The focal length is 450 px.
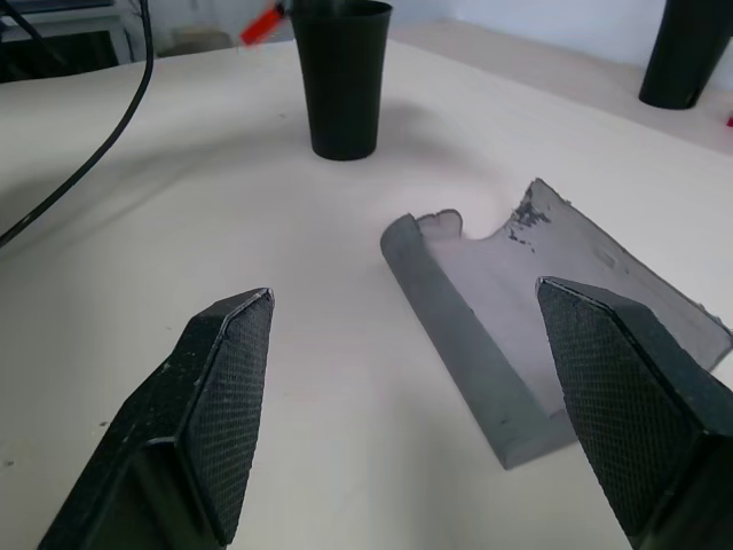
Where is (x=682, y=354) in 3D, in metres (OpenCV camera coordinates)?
(0.047, 0.012, 0.066)

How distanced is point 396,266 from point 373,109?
0.591 ft

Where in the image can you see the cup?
[341, 77]

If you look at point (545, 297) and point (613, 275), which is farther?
point (613, 275)

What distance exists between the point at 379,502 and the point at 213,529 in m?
0.120

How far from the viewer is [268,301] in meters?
0.097

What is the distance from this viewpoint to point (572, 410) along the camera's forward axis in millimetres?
85

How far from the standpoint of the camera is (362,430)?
0.643 ft

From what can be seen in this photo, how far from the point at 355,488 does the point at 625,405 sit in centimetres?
13.1

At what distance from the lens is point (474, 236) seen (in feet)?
1.010

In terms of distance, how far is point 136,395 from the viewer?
0.062m

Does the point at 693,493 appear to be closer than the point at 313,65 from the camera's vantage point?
Yes

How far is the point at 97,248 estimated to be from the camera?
29.8 cm

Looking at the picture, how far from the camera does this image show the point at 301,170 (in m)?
0.385

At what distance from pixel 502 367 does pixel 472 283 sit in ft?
0.294

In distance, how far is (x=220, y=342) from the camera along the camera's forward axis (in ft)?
0.232

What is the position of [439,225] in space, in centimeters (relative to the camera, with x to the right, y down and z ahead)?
(4.9, -3.1, 28.7)
